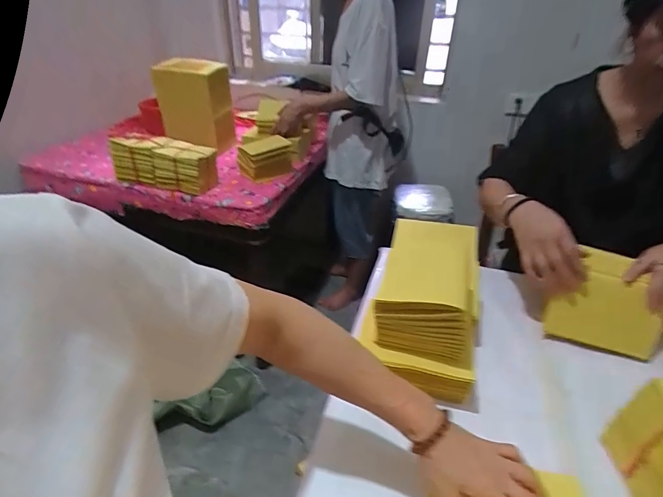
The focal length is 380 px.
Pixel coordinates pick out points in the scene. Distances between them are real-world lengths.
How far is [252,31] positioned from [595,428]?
7.101 feet

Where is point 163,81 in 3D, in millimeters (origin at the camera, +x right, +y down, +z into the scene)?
(-655, -651, 1481)

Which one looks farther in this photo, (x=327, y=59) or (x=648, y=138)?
(x=327, y=59)

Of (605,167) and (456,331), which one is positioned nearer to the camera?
(456,331)

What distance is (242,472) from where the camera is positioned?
4.234ft

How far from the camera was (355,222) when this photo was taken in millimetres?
1794

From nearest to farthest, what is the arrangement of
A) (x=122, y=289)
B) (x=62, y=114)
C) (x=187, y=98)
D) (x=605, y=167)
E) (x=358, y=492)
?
(x=122, y=289), (x=358, y=492), (x=605, y=167), (x=187, y=98), (x=62, y=114)

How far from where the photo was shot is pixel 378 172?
58.81 inches

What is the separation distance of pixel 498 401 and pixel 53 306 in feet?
2.025

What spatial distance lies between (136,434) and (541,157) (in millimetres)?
1141

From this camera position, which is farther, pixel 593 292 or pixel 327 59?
pixel 327 59

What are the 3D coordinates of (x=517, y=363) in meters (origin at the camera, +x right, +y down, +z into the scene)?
(0.303, 0.187, 0.618)

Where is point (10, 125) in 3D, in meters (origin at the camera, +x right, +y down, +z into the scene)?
(-1.454, -0.561, 1.720)

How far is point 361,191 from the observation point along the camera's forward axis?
1554 mm

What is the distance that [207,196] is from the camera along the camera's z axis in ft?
3.940

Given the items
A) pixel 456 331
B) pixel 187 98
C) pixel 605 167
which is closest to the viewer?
pixel 456 331

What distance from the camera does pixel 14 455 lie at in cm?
15.4

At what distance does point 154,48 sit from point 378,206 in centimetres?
106.1

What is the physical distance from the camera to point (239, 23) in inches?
78.78

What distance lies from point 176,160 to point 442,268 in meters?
0.868

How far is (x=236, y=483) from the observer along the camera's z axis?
1261 millimetres

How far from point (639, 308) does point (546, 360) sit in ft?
0.539

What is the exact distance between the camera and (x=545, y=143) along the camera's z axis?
3.263 ft
